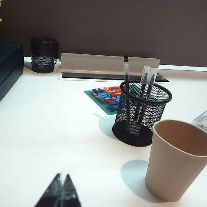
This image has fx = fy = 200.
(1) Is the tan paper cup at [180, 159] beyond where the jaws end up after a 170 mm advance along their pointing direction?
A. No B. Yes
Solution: A
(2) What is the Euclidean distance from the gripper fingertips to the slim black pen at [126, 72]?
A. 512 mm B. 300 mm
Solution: B
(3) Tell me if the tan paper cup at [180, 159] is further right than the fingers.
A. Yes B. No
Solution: A
